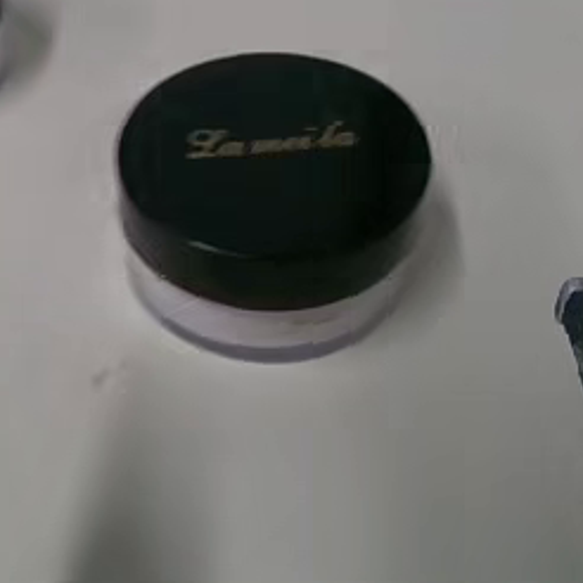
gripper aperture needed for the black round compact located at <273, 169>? Just about 49 millimetres.
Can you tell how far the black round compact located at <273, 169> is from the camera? Approximately 162 millimetres.
